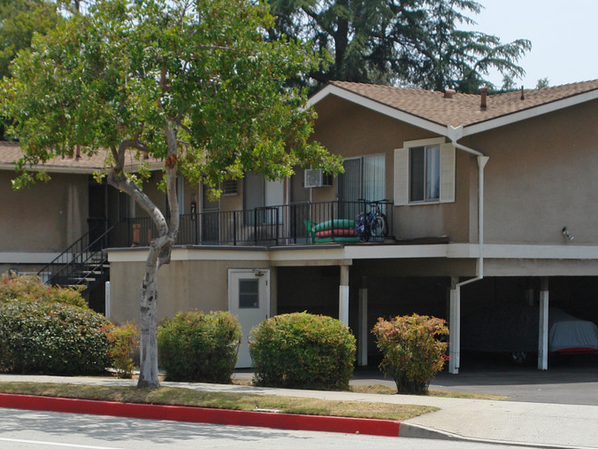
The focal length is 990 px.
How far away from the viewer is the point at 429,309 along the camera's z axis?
27875 millimetres

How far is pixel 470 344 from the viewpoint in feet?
85.3

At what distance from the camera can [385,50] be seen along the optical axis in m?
39.7

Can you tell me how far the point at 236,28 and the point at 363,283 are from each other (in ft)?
34.1

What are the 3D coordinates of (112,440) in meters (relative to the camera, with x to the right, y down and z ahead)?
(-2.29, 2.66, 12.06)

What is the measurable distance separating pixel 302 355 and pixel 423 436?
15.3 feet

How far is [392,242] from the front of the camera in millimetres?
22150

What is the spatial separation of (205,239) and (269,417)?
1329 cm

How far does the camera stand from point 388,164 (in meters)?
23.1

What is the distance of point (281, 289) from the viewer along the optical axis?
80.0ft

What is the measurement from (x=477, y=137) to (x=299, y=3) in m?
15.8

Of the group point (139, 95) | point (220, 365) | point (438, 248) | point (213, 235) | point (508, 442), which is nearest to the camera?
point (508, 442)

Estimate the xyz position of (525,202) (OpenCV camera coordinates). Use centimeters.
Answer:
(499, -48, 2242)

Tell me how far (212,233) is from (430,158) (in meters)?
7.16

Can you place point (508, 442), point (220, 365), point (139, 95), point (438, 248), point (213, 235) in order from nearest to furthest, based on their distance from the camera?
point (508, 442)
point (139, 95)
point (220, 365)
point (438, 248)
point (213, 235)

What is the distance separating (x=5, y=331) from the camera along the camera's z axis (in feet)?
63.1

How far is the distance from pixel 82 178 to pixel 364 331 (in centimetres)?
1048

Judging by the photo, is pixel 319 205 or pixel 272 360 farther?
pixel 319 205

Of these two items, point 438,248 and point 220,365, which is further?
point 438,248

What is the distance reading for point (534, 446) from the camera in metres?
12.2

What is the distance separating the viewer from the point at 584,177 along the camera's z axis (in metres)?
23.5

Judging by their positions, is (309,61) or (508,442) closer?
(508,442)

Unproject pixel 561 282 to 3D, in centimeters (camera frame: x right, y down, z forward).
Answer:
(748, 165, 2906)
